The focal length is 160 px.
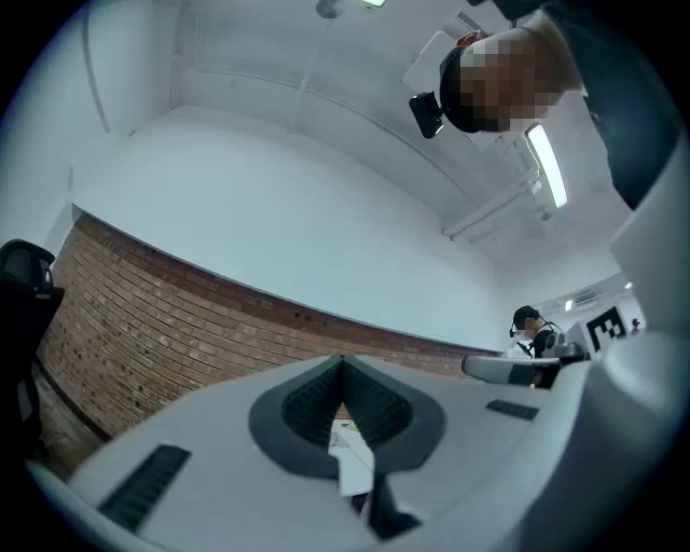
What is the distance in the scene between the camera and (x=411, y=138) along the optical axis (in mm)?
1383

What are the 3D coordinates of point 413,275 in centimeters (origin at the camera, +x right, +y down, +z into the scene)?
(61.2, -0.7, 137.3)

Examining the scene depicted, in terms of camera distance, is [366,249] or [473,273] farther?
[473,273]

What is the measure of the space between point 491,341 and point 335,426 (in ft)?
7.595

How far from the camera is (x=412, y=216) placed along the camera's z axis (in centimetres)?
172.6

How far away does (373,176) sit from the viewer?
1687 millimetres

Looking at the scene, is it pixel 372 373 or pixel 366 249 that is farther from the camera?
pixel 366 249

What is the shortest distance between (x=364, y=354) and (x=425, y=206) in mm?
2003

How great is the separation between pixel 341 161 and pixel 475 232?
239.7cm

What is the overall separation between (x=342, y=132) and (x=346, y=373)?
2.086 metres

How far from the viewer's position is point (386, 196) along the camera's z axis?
1633mm

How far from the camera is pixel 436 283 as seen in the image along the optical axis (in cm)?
149.4

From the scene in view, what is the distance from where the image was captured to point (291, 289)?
88.8cm

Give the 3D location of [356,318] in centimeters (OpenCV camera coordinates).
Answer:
(7.7, 26.5, 99.8)

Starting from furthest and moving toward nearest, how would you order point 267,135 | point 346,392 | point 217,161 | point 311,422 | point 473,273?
1. point 473,273
2. point 267,135
3. point 217,161
4. point 346,392
5. point 311,422

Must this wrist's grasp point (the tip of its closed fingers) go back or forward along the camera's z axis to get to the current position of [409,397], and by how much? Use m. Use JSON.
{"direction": "back", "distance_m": 0.053}

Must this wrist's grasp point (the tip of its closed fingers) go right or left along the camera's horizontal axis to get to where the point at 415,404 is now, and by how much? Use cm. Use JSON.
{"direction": "right", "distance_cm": 2.0}

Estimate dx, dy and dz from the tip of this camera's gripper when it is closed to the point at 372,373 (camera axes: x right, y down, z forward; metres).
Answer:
(0.008, 0.001, -0.028)

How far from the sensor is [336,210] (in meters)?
1.240

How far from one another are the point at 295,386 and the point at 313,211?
3.959 ft

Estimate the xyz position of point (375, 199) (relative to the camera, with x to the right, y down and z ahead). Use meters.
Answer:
(0.316, -0.759, 1.520)

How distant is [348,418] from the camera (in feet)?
2.873

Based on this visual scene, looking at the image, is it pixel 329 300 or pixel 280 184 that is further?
pixel 280 184

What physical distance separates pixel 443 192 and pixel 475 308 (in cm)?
158.2

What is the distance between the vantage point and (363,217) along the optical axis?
53.07 inches

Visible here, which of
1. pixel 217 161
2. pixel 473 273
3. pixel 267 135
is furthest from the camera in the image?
pixel 473 273

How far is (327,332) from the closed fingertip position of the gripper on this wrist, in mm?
982
